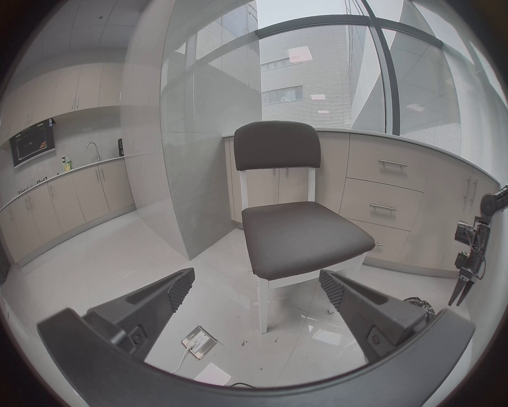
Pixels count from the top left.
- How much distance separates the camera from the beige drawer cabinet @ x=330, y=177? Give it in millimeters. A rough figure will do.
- About 658 mm.
